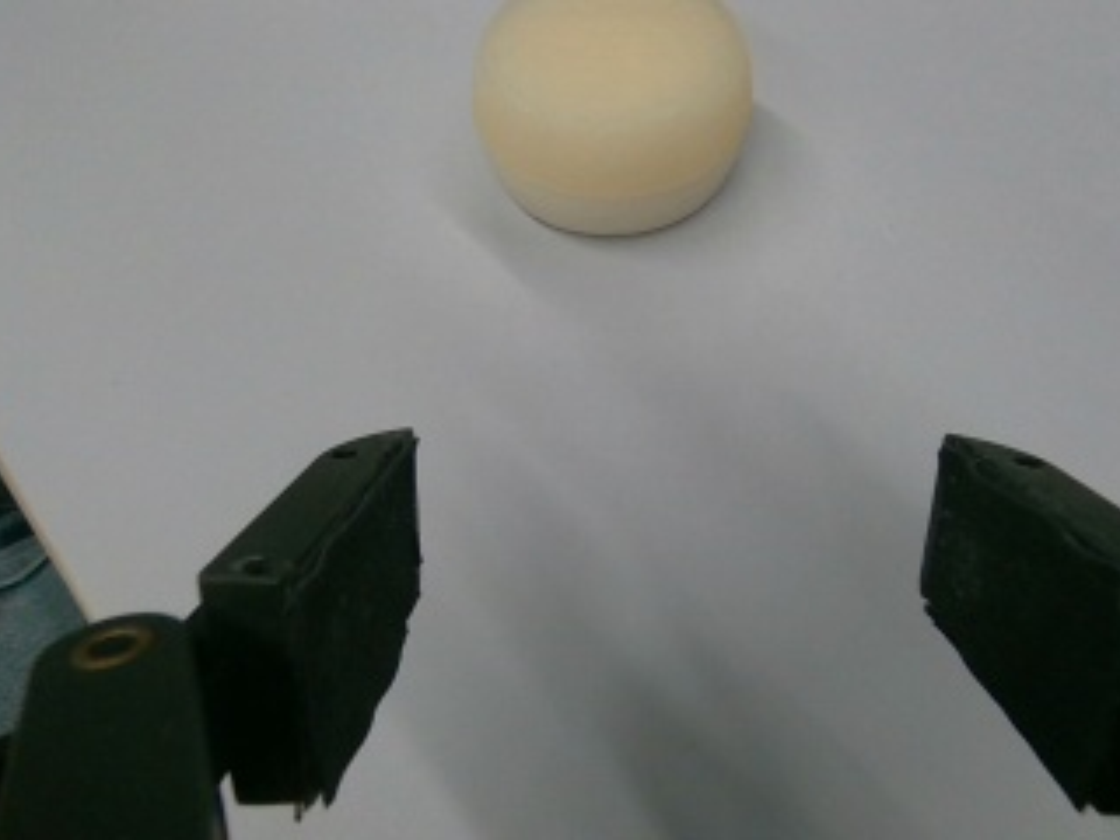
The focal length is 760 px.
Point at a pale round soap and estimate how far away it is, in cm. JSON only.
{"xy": [610, 78], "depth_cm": 16.7}
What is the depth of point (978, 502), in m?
0.086
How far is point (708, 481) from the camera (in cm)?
15.6
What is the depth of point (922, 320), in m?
0.172
